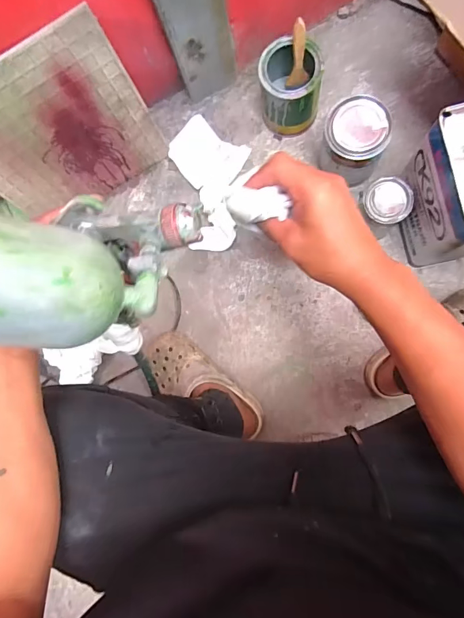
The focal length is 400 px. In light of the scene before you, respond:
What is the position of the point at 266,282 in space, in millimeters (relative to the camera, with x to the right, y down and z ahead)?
(66, -51, 755)

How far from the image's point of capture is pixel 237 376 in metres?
0.75

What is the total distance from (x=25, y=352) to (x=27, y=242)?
0.16 metres

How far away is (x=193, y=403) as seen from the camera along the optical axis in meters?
0.59

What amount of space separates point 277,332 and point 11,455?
515 millimetres

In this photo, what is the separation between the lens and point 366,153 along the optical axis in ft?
2.02

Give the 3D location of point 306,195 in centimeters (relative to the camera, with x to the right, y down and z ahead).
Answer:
(5.8, -8.8, 31.0)

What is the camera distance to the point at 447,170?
0.50 meters

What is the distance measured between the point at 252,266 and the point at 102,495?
19.42 inches

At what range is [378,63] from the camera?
0.76 m

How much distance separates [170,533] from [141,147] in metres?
0.65

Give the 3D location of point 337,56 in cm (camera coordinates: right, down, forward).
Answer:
(20.4, -49.0, 77.5)

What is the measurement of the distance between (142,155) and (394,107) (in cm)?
48.3

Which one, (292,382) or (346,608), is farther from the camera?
(292,382)

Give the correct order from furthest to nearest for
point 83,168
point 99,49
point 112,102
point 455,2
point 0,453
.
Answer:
point 83,168, point 112,102, point 99,49, point 455,2, point 0,453

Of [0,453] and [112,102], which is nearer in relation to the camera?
[0,453]

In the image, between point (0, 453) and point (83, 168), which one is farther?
point (83, 168)

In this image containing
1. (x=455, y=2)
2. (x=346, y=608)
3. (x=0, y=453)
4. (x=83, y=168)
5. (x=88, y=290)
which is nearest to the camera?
(x=88, y=290)

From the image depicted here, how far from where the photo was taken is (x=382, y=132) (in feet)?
2.02

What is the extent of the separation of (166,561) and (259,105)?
0.77 m

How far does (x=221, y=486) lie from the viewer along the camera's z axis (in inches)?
14.68

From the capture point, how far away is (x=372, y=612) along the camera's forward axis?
253 millimetres

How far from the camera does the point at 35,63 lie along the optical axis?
1.795 feet
